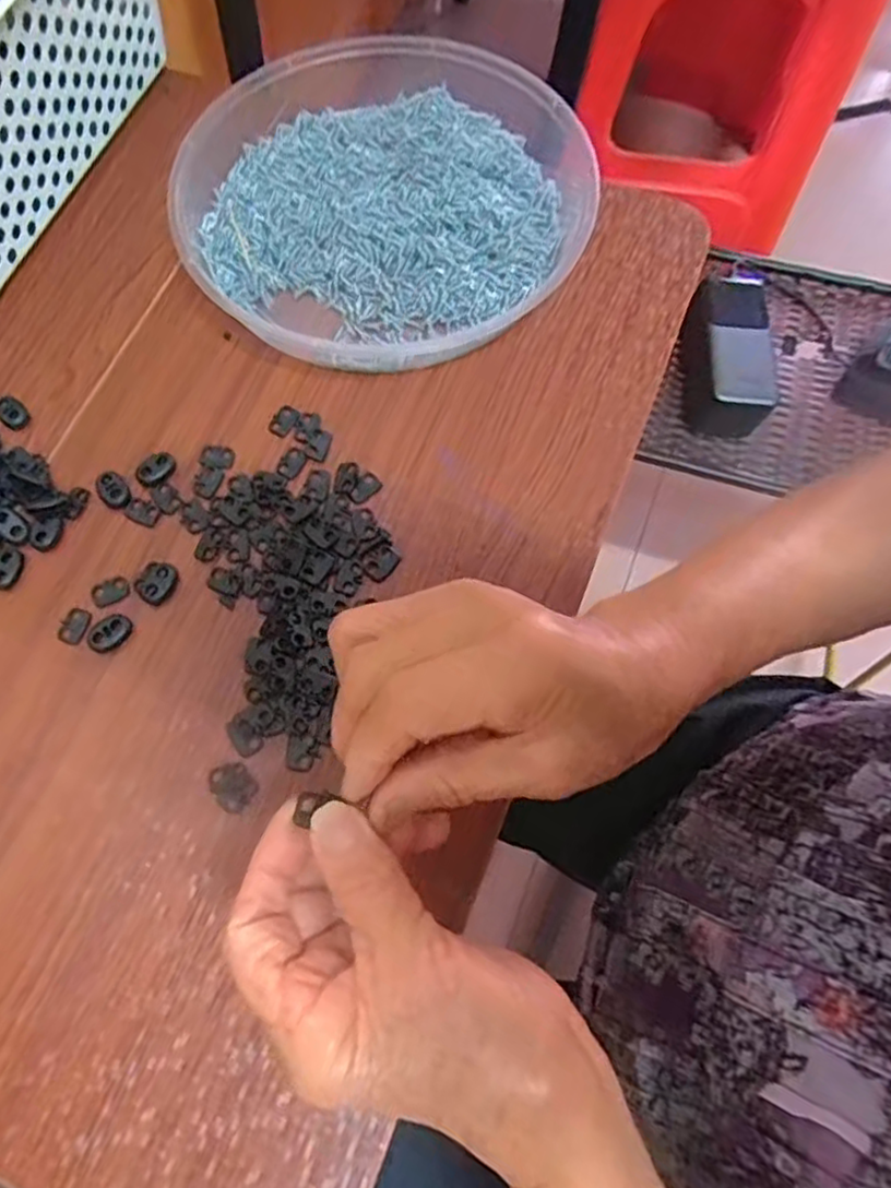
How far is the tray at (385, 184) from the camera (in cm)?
41.2
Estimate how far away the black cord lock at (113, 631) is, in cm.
34.9
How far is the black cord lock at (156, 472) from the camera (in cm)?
37.8
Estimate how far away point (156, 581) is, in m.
0.35
